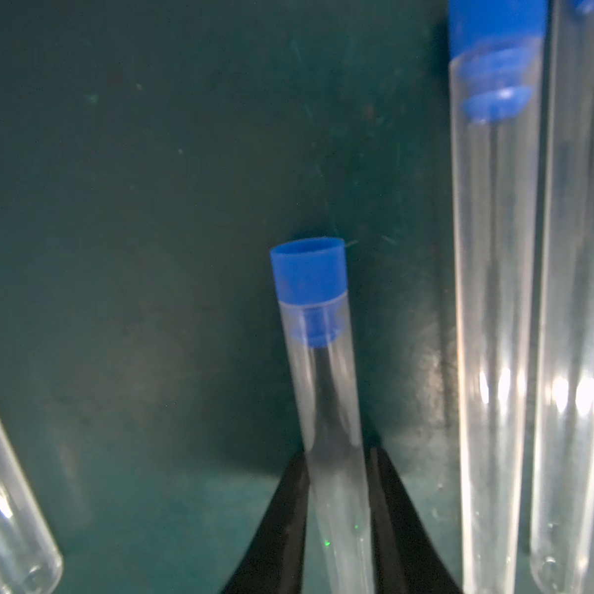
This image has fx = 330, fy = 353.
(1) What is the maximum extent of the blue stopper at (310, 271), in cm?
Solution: 2.3 centimeters.
